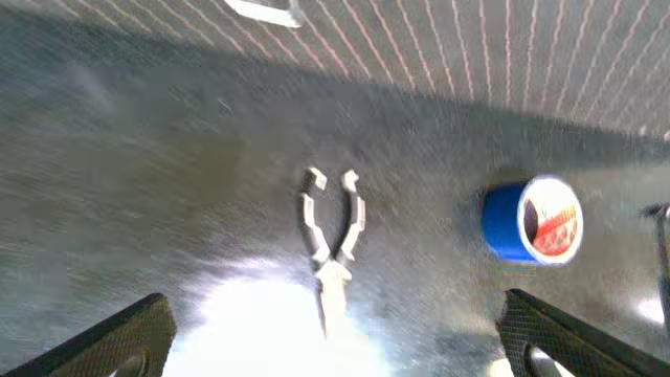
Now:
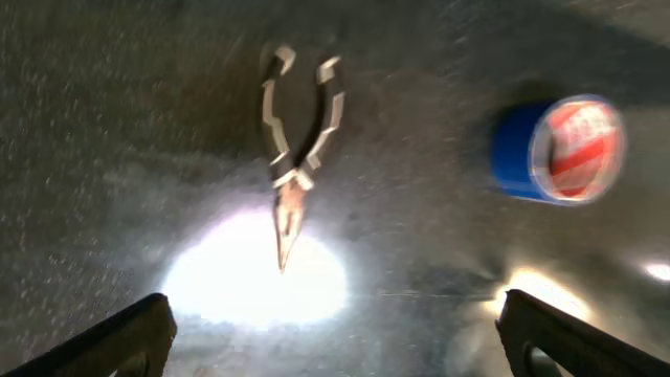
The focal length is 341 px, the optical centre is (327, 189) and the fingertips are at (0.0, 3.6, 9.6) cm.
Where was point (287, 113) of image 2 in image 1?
[322, 215]
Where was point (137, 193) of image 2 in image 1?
[206, 296]
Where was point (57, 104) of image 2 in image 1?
[144, 230]
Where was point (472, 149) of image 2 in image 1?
[468, 225]
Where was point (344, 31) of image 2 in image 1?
[356, 149]
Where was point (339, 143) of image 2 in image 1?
[365, 235]
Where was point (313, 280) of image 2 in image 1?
[356, 356]
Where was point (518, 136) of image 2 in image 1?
[503, 211]
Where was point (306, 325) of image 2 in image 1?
out of view
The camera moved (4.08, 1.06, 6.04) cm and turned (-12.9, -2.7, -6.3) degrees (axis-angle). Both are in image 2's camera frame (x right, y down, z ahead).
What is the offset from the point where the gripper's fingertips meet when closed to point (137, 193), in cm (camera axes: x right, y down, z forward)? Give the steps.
In image 1: (206, 296)
Lens distortion: small
With the camera's turn undone = (206, 296) rotated by (12.9, 2.7, 6.3) degrees = (222, 203)
Disparity in x = 222 - 137 = 85 px
Pixels from centre = 222 - 327 = -105 px
Depth = (focal length · move right - pixels from centre · move ahead) / disparity = (341 · 4.08 - (-105) · 6.04) / 85 = (1391.28 - (-634.2)) / 85 = 2025.48 / 85 = 23.8 cm
Right of the camera = (x - centre x) · depth / focal length = (137 - 327) · 23.8 / 341 = -13.3 cm
Down from the camera = (y - centre y) · depth / focal length = (193 - 189) · 23.8 / 341 = 0.3 cm
From the fingertips = (right, down, depth) - fingertips = (-13.3, 0.3, 23.8) - (0.0, 3.6, 9.6) = (-13.3, -3.3, 14.2) cm
If I closed now, would that point be between the fingertips? no
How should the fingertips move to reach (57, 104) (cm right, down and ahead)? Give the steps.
In image 1: (144, 230)
Lens distortion: small
With the camera's turn undone = (144, 230) rotated by (12.9, 2.7, 6.3) degrees = (164, 134)
Disparity in x = 164 - 57 = 107 px
Pixels from centre = 164 - 327 = -163 px
Depth = (focal length · move right - pixels from centre · move ahead) / disparity = (341 · 4.08 - (-163) · 6.04) / 107 = (1391.28 - (-984.52)) / 107 = 2375.8 / 107 = 22.2 cm
Right of the camera ≈ -17.9 cm
Down from the camera ≈ -5.6 cm
From the fingertips = (right, down, depth) - fingertips = (-17.9, -5.6, 22.2) - (0.0, 3.6, 9.6) = (-17.9, -9.2, 12.6) cm
If I closed now, would that point be between the fingertips? no
